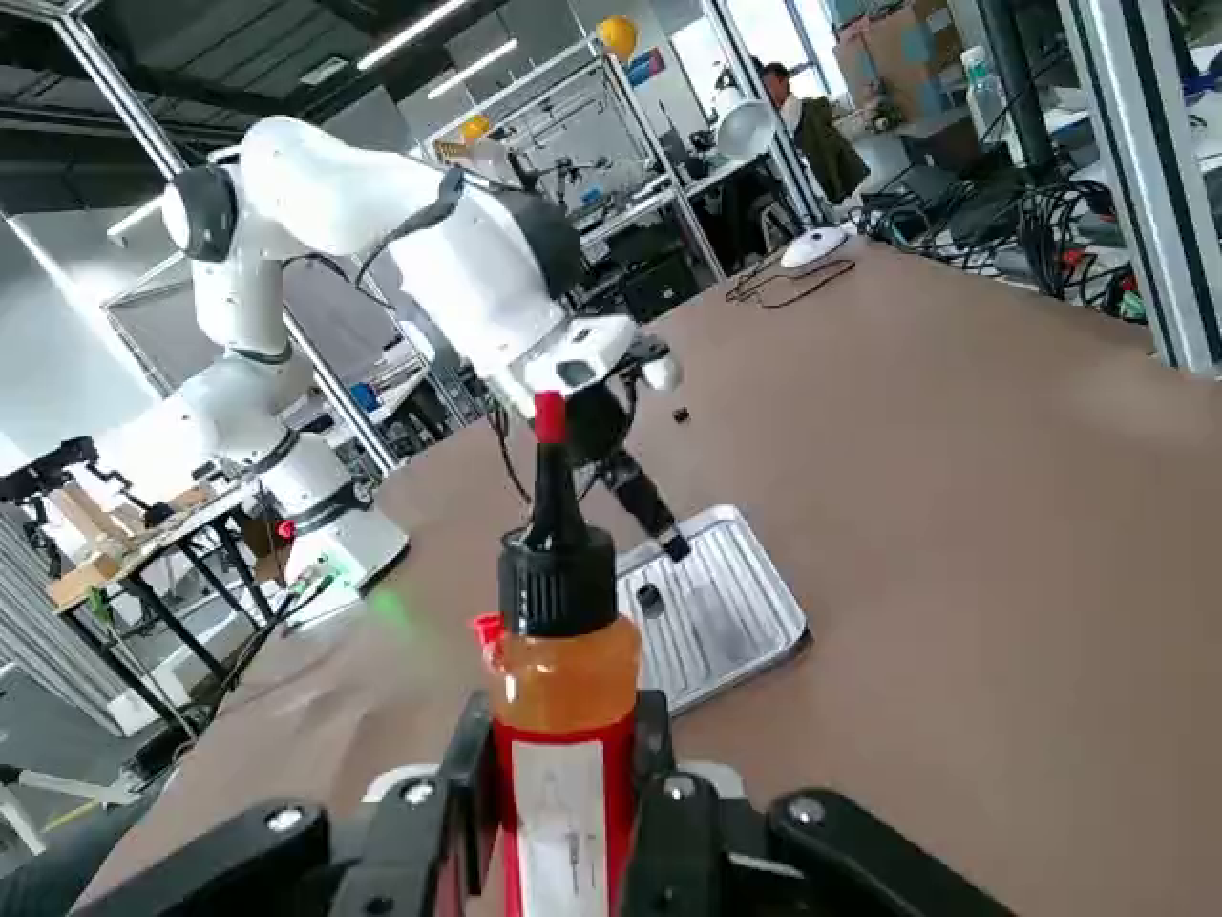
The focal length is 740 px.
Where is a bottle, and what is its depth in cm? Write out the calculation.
Pixel: (566, 658)
Opposite edges: (485, 655), (638, 655)
Span in pixels = 638 - 485 = 153 px
Real span ≈ 2.7 cm
Distance from the camera = focal length * real span / span in pixels = 740 * 2.7 / 153 = 13.1 cm
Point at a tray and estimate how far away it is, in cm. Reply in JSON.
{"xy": [732, 619], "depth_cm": 60.4}
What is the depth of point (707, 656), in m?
0.579
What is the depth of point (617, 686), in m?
0.128
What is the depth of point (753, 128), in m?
1.335
